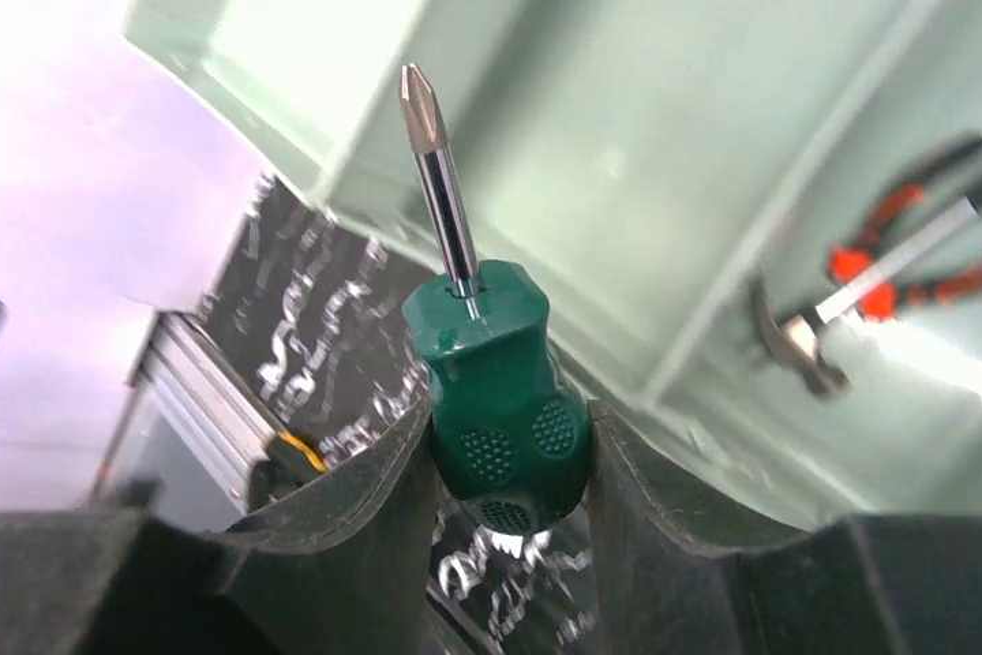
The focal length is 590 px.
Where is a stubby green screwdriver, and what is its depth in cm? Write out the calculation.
Location: (498, 396)
Edges: (407, 323), (529, 278)
Apparent span = sqrt((529 - 407)**2 + (323 - 278)**2) = 130 px
Actual span ~ 2.4 cm
Depth = focal length * actual span / apparent span = 590 * 2.4 / 130 = 10.9 cm
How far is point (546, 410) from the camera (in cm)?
11.4
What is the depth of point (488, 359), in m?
0.107
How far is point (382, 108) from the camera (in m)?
0.202
